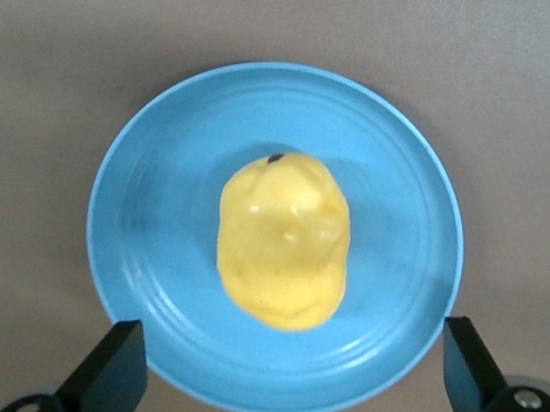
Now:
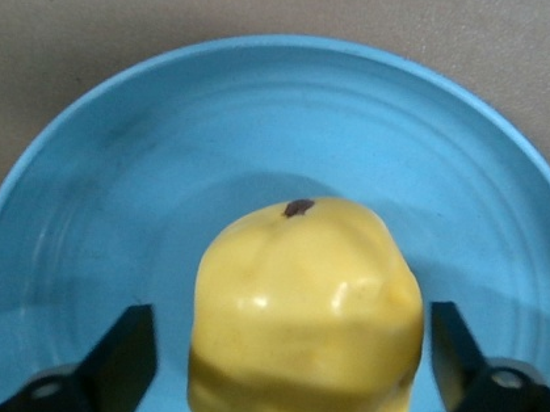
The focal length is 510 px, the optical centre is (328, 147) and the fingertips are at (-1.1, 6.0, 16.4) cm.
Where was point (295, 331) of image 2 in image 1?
[272, 222]
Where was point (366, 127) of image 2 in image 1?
[319, 113]
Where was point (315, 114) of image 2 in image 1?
[288, 106]
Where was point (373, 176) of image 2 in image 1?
[323, 141]
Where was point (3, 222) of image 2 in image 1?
[106, 175]
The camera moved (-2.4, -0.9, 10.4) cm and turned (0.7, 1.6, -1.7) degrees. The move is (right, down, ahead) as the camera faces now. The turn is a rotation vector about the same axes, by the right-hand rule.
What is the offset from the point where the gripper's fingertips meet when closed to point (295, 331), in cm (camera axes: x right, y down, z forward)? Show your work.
Match in image 1: (272, 222)
Lens distortion: small
With the camera's turn undone = (272, 222) rotated by (-0.7, -1.6, 1.7) degrees = (255, 227)
Disparity in y = 227 - 331 = -104 px
Pixels from centre = 227 - 147 = 80 px
Depth = (focal length * move down - pixels from centre * move ahead) / disparity = (510 * (-0.9) - 80 * 10.4) / (-104) = (-459 - 832) / (-104) = -1291 / (-104) = 12.4 cm
Right of the camera = (x - centre x) * depth / focal length = (295 - 328) * 12.4 / 510 = -0.8 cm
Down from the camera = (y - centre y) * depth / focal length = (331 - 147) * 12.4 / 510 = 4.5 cm
From the fingertips = (right, down, depth) - fingertips = (-0.8, 4.5, 12.4) - (-1.1, 6.0, 16.4) = (0.3, -1.5, -4.0) cm
If I closed now, would that point be between the fingertips? no
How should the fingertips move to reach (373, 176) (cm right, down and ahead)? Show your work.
Match in image 1: (323, 141)
Lens distortion: small
With the camera's turn undone = (323, 141) rotated by (-0.7, -1.6, 1.7) degrees = (309, 147)
Disparity in x = 309 - 373 = -64 px
Pixels from centre = 309 - 328 = -19 px
Depth = (focal length * move right - pixels from centre * move ahead) / disparity = (510 * (-2.4) - (-19) * 10.4) / (-64) = (-1224 - (-197.6)) / (-64) = -1026.4 / (-64) = 16.0 cm
Right of the camera = (x - centre x) * depth / focal length = (373 - 328) * 16.0 / 510 = 1.4 cm
Down from the camera = (y - centre y) * depth / focal length = (176 - 147) * 16.0 / 510 = 0.9 cm
From the fingertips = (right, down, depth) - fingertips = (1.4, 0.9, 16.0) - (-1.1, 6.0, 16.4) = (2.5, -5.1, -0.4) cm
If I closed now, would that point be between the fingertips? no
